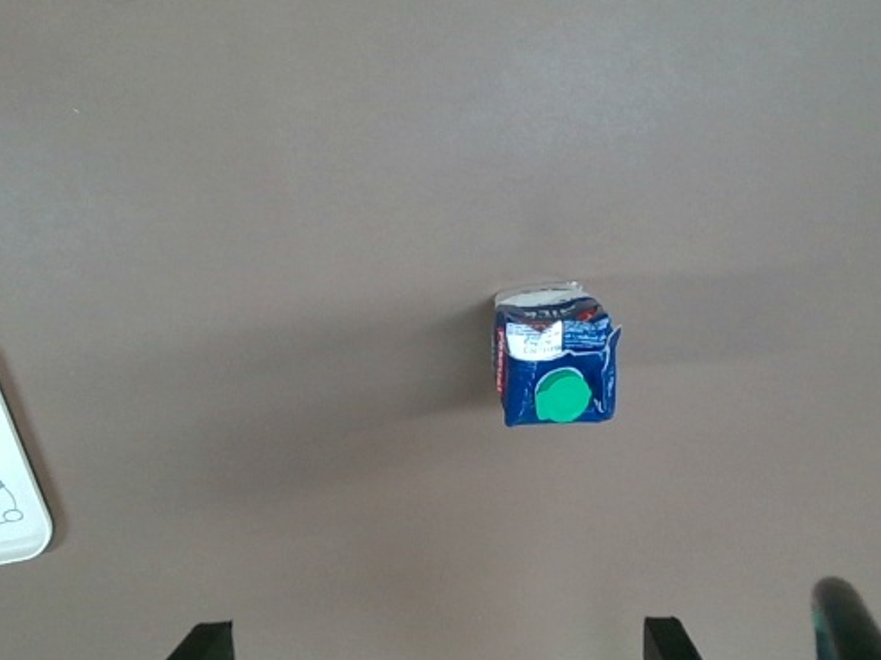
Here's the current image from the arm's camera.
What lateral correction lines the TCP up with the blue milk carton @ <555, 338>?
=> Right 54 millimeters
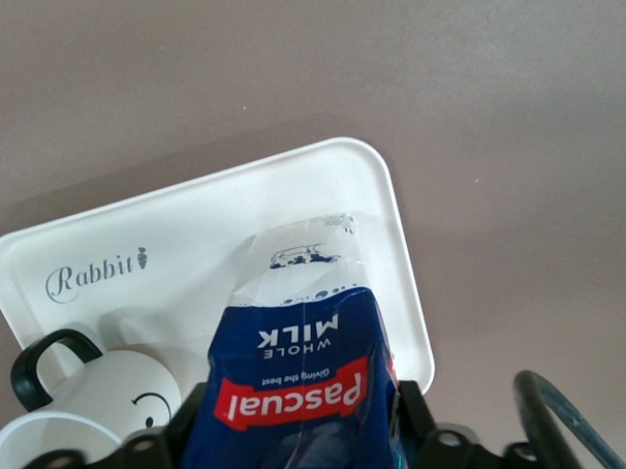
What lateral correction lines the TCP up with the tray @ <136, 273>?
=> Left 135 millimeters
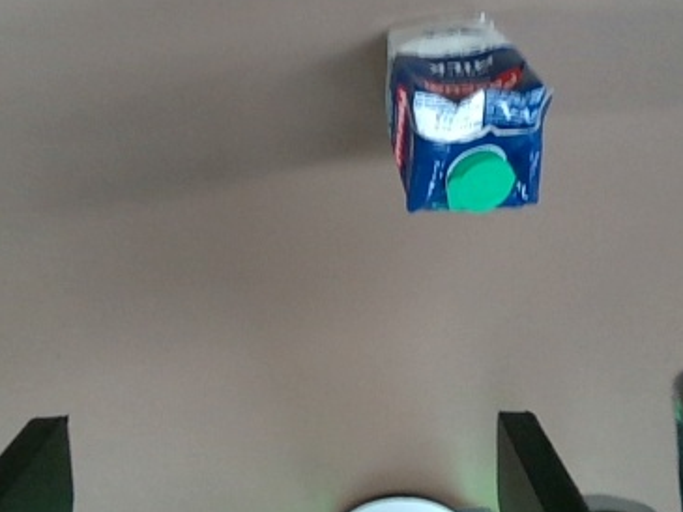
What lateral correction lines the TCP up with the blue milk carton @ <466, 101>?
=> Right 76 millimeters
